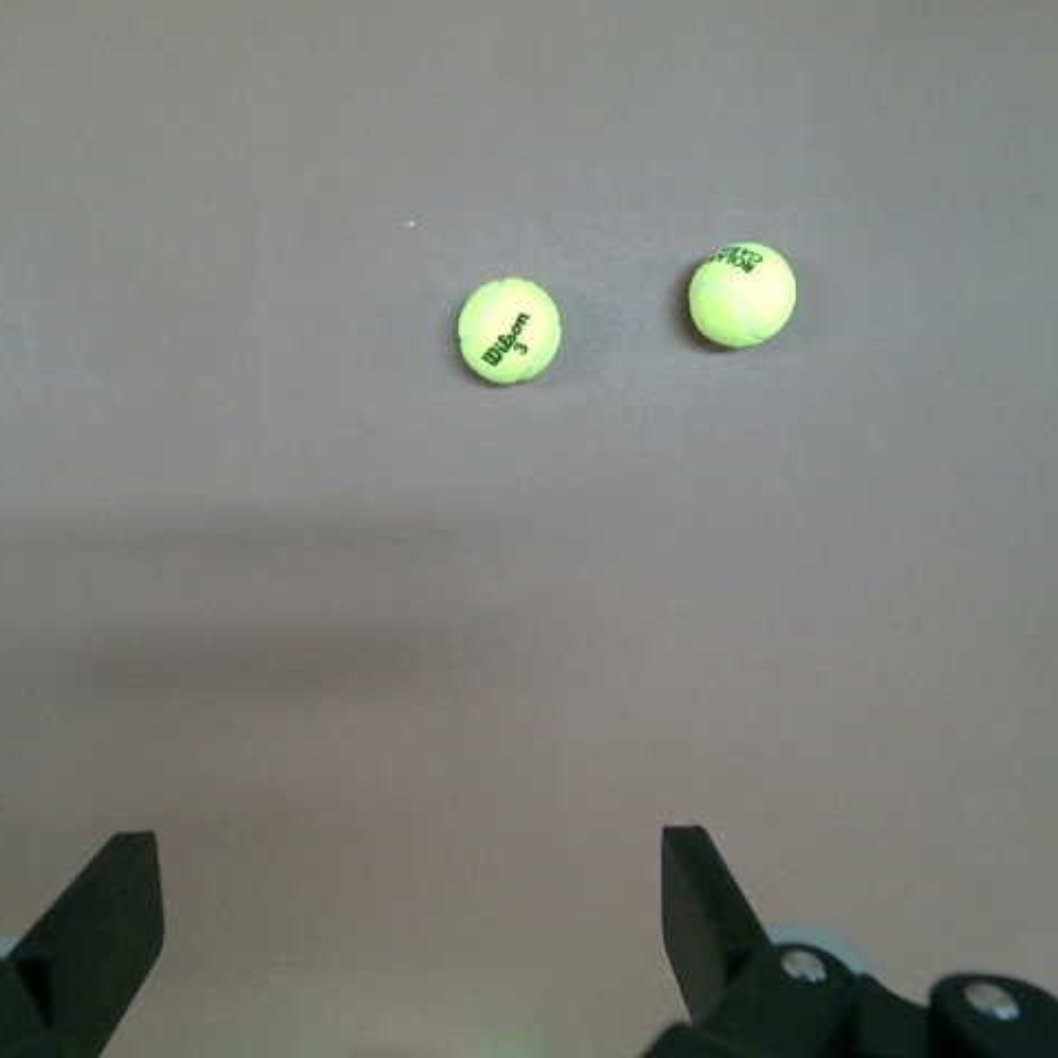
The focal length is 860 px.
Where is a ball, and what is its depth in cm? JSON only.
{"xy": [743, 285], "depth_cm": 53.8}
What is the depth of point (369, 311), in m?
0.60
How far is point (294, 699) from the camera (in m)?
0.65
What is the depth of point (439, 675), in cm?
64.2
